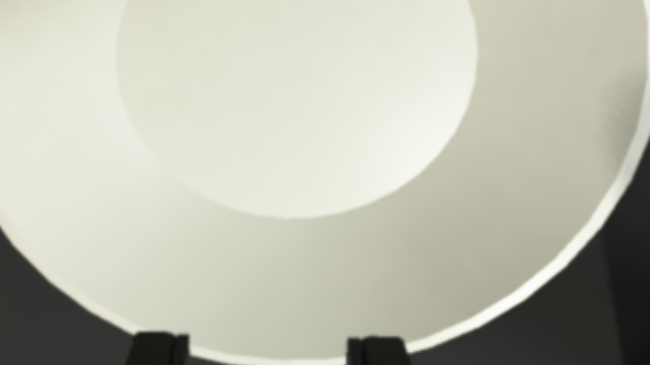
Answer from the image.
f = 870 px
Work out how far the plate located at 303,77 is from the camera's viewpoint.
A. 41.1 cm B. 19.5 cm
=> B
Work out how far point 341,2 is from the camera's viewpoint.
A. 18.5 cm B. 80.6 cm C. 167.9 cm D. 38.7 cm
=> A
Work out how far point 507,199 is from the camera's viewpoint.
A. 20.4 cm B. 5.6 cm C. 2.9 cm D. 10.7 cm
=> A
Work out how far point 520,362 is from the camera's viewpoint.
A. 25.3 cm B. 72.1 cm C. 42.7 cm
=> A
Work out how far point 25,315 is from the camera's viewpoint.
A. 11.4 cm B. 23.6 cm C. 16.4 cm
=> B
Work out how far point 538,224 is from the camera's viewpoint.
A. 20.2 cm B. 37.7 cm C. 10.8 cm
=> A
From the plate located at 303,77, how far is point 507,199?
A. 11.3 cm B. 5.4 cm
=> B
